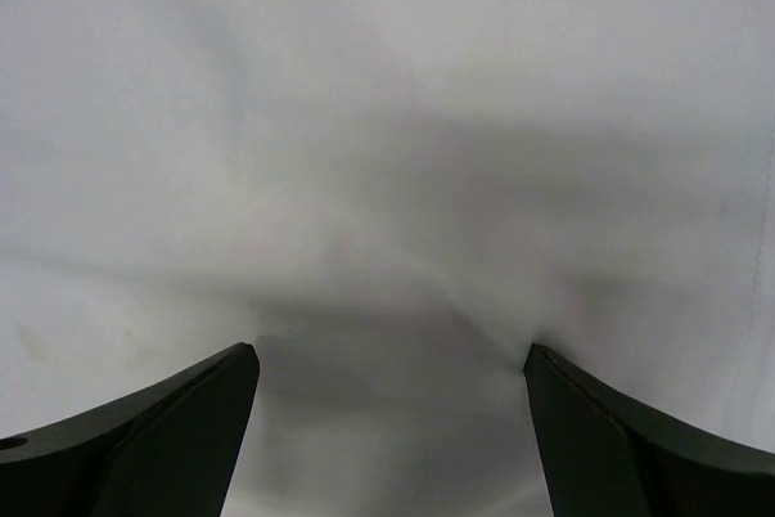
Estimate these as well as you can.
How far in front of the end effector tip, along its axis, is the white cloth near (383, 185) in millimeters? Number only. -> 29
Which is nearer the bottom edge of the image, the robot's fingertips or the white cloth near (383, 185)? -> The robot's fingertips.
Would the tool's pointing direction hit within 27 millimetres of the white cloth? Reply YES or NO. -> NO.
